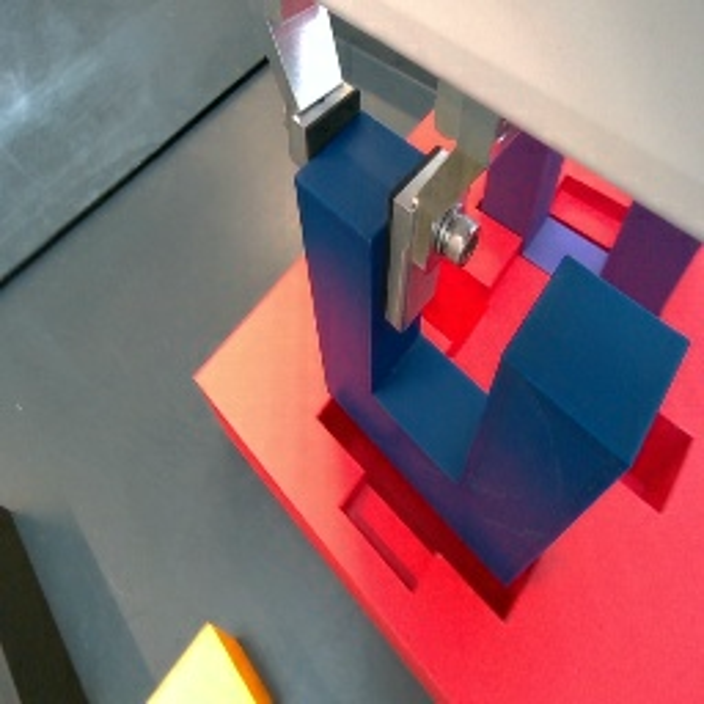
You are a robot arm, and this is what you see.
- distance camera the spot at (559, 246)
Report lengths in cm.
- It's 24.9 cm away.
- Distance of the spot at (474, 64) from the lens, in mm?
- The spot at (474, 64) sits about 72 mm away.
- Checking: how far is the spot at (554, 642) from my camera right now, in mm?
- I'd estimate 159 mm.
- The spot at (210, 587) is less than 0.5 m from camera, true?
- Yes
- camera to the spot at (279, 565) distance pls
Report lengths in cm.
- It's roughly 23.4 cm from the lens.
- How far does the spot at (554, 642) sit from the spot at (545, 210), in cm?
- ~17.2 cm
